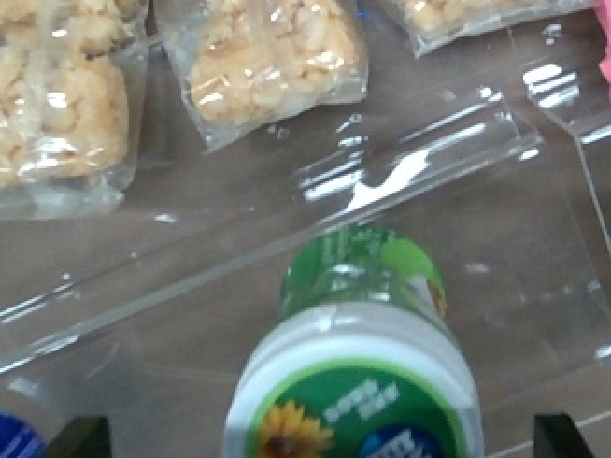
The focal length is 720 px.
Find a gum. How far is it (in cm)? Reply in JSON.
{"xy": [352, 408], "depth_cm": 14.6}
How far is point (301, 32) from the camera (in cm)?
24.5
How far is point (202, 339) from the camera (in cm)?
32.5
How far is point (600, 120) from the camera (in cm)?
27.4
